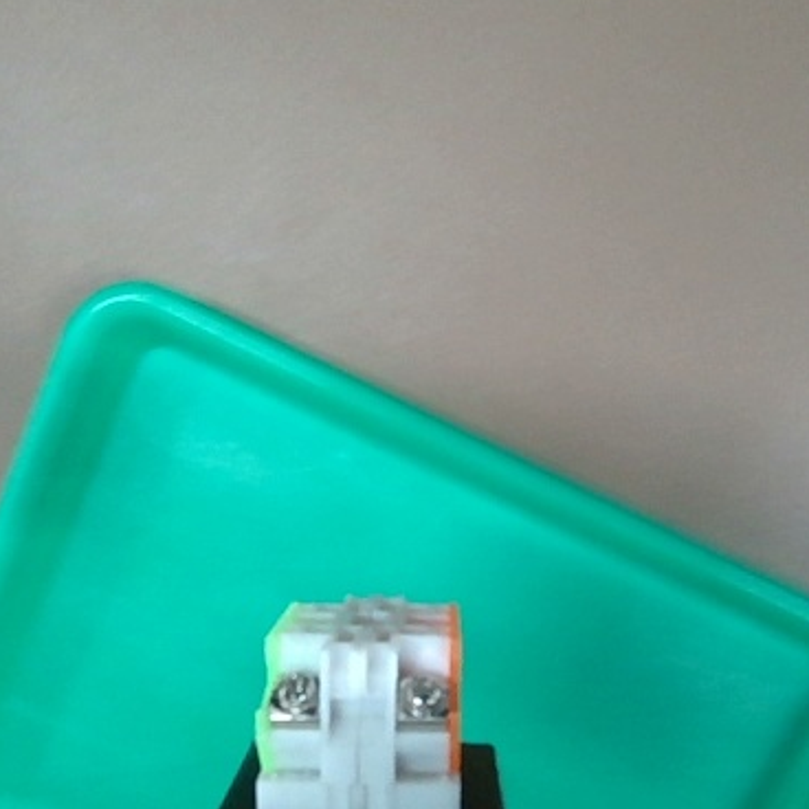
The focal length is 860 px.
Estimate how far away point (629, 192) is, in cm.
30.5
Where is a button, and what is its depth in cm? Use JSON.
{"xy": [357, 737], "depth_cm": 12.3}
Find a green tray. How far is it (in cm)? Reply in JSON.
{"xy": [130, 537], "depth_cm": 33.1}
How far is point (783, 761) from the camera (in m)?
0.34
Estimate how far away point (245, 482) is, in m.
0.33
